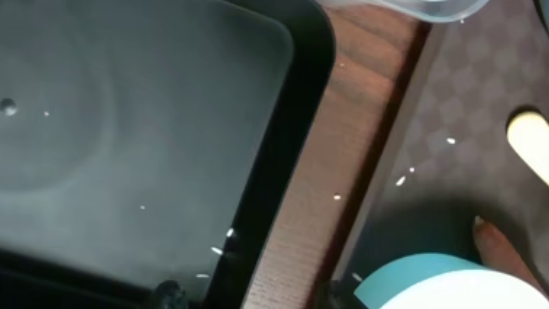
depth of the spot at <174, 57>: 228 mm
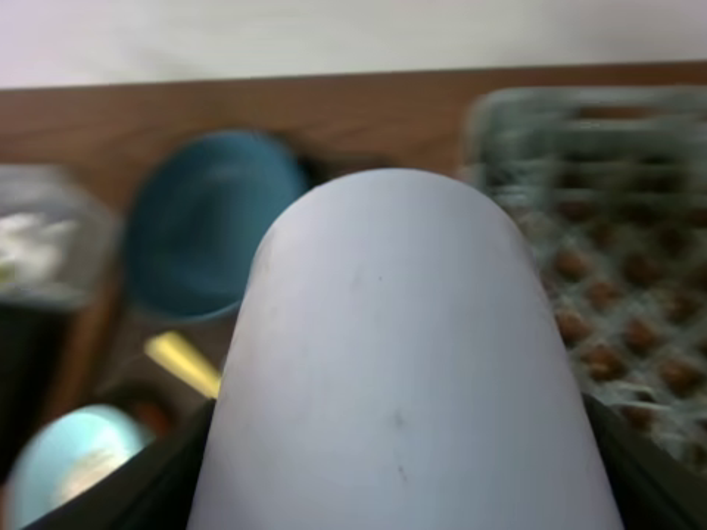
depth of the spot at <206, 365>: 467 mm
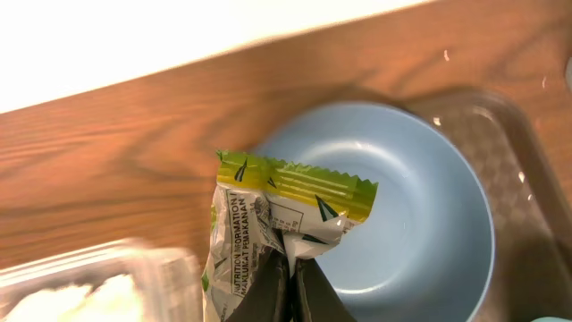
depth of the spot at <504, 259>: 252 mm
